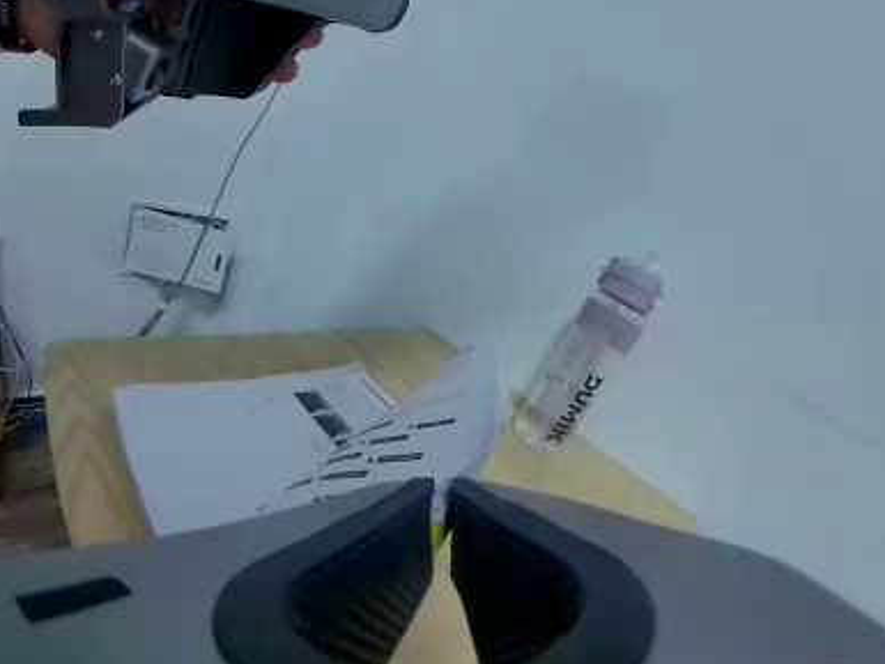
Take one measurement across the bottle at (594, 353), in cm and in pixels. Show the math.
Real size ≈ 7.5 cm
Edges: (564, 335), (613, 366)
Size in the image = √((613 - 564)² + (366 - 335)²) = 58 px
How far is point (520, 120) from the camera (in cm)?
62.8
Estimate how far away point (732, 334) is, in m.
0.448
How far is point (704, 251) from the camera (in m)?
0.470
